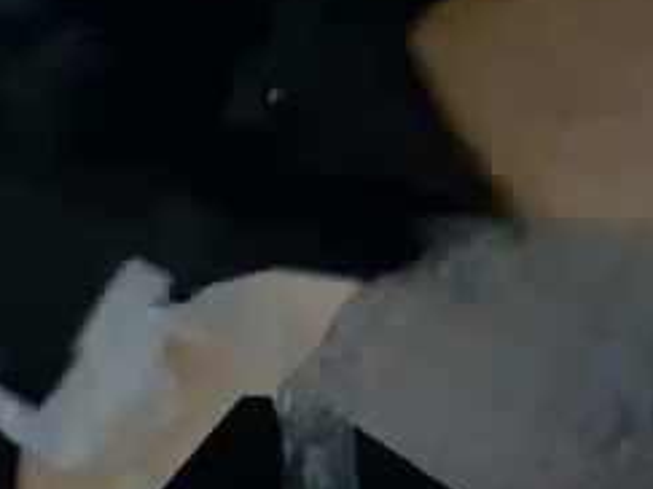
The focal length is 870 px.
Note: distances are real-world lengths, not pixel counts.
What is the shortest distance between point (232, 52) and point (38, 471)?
61.6 centimetres

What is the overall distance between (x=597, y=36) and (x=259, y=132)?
0.936 feet

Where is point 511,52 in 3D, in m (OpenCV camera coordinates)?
(0.090, -0.096, 0.456)

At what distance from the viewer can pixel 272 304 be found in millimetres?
525

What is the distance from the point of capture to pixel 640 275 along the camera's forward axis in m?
0.34

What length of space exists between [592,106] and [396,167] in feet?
0.80

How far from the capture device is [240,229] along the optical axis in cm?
18.4

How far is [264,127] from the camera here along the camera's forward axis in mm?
177

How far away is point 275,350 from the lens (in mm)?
507

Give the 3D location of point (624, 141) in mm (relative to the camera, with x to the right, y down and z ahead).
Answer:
(121, -42, 383)

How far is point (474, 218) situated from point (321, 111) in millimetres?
43

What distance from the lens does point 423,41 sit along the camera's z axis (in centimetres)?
52.1

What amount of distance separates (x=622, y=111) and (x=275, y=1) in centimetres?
25.9

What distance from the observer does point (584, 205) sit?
38.6 cm

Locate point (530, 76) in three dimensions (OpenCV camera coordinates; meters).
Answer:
(0.096, -0.080, 0.440)

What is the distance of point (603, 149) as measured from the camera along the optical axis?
1.280 feet

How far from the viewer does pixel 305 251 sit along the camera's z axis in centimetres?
19.0
